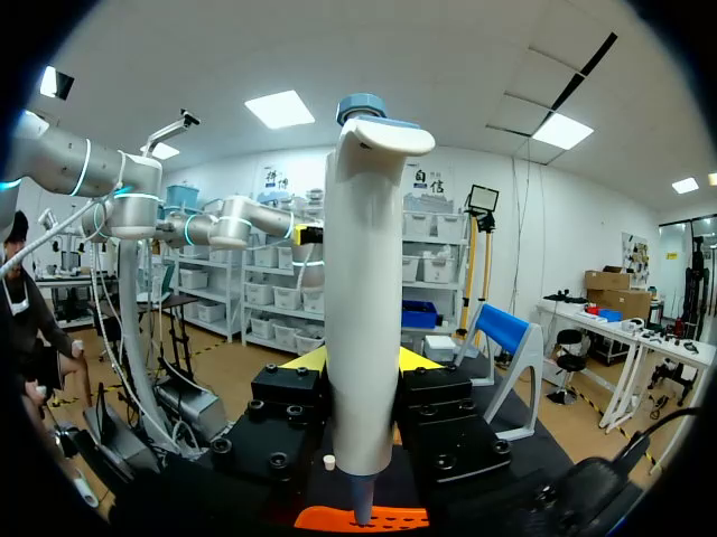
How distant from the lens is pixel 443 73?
1356 mm

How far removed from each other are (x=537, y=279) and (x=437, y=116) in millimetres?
2291

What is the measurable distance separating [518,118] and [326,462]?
108.99 inches

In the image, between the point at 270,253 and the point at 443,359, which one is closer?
the point at 443,359

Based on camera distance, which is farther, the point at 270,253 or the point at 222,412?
the point at 270,253

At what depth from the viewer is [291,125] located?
93.84 inches

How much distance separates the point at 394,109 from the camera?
199.4 centimetres

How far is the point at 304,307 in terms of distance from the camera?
7.737 feet

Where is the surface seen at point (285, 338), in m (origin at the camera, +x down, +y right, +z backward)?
(0.822, -0.835, -2.331)

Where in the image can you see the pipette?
[365,280]

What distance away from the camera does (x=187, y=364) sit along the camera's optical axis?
1297 millimetres

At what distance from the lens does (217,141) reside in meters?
2.567

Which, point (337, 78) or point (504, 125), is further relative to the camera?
point (504, 125)

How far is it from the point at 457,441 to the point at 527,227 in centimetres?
320.2

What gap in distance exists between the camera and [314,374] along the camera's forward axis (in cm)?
7.4

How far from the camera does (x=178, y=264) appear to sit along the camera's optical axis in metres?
2.671

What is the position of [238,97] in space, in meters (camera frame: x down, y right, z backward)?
(-1.636, -1.254, -1.693)

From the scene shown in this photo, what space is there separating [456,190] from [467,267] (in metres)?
1.136
